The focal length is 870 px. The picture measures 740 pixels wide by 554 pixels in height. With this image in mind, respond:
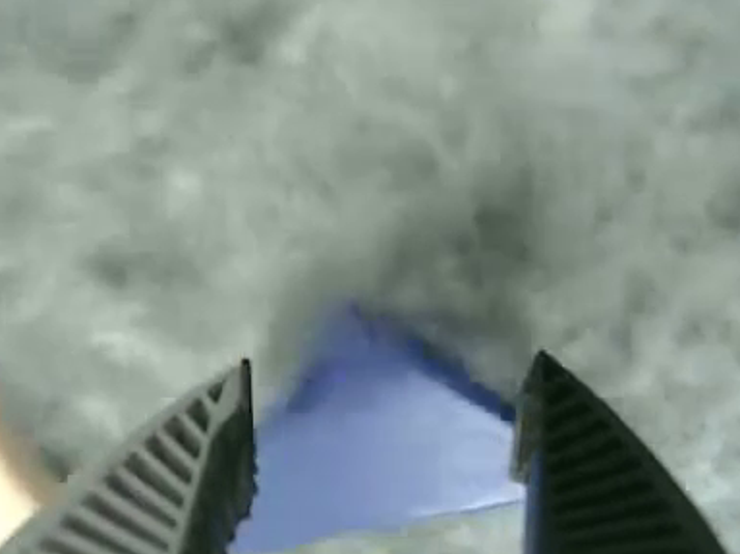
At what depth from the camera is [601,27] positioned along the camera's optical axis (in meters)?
0.113

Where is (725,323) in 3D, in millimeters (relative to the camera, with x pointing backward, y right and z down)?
(-130, 52, 7)

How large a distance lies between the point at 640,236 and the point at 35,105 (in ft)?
0.278

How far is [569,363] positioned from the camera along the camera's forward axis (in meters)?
0.131

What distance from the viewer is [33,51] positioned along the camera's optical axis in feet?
0.371

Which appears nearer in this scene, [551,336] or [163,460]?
[163,460]

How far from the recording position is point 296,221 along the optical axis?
0.122 metres

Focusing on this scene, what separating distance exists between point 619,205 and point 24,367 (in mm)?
90

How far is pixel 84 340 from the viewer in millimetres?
128

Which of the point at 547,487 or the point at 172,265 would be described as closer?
the point at 547,487

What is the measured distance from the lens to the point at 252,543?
0.444 feet

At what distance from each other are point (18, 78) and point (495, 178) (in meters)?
0.065

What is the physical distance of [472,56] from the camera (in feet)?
0.376

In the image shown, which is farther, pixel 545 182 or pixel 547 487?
pixel 545 182

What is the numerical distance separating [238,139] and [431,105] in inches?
1.04

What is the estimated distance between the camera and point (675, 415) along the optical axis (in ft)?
0.443

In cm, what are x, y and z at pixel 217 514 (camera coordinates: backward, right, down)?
(-10.4, -1.8, 2.8)
